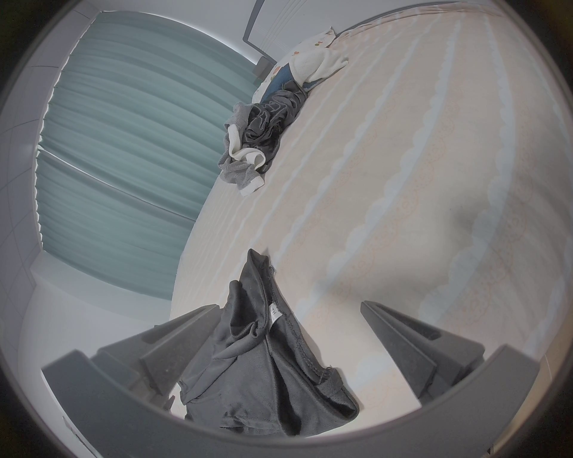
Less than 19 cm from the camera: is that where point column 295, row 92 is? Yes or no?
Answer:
no
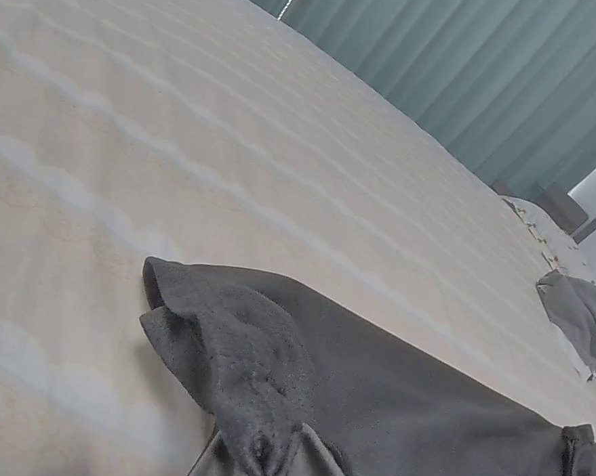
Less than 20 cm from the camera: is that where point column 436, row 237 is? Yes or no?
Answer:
no
